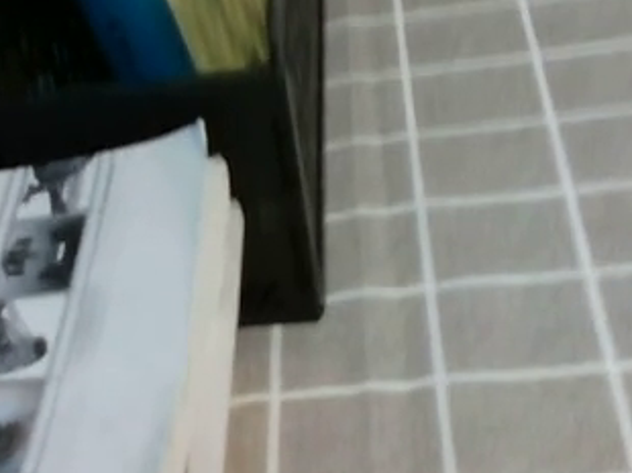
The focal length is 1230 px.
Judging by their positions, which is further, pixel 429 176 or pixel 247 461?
pixel 429 176

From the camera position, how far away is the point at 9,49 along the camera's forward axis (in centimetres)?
36.8

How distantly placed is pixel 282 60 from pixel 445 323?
10.1 cm

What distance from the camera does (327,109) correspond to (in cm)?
47.1

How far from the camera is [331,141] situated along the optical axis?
0.456 metres

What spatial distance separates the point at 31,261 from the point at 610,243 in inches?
7.50

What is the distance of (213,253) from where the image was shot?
0.297 m

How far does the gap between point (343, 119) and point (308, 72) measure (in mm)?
41

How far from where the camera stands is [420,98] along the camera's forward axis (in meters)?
0.469

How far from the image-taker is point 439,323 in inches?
14.98

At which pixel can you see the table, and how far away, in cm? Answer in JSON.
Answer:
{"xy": [612, 206], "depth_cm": 41.2}

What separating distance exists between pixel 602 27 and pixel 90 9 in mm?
209

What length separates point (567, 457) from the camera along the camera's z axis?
338mm

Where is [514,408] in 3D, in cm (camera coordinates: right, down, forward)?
(5.7, 4.9, 35.2)

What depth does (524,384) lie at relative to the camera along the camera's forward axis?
1.178ft

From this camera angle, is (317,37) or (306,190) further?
(317,37)

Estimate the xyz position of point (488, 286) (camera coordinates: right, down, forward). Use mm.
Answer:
(54, 16, 390)

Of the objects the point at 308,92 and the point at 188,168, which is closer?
the point at 188,168
